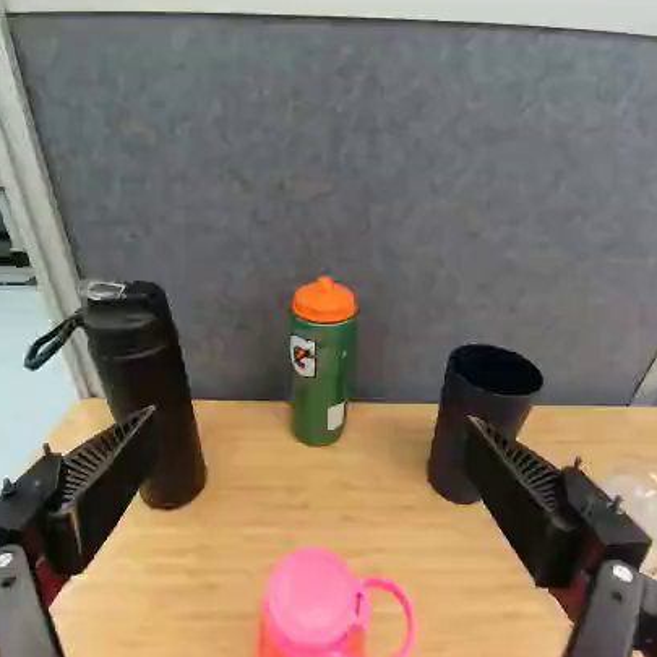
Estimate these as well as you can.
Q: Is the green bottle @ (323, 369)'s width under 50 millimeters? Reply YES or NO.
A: NO.
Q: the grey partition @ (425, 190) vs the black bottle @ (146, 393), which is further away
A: grey partition
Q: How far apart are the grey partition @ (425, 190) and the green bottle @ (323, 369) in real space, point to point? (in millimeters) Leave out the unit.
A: 240
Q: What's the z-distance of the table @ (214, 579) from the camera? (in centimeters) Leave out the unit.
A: 36.8
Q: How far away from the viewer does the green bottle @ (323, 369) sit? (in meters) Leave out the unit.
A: 0.442
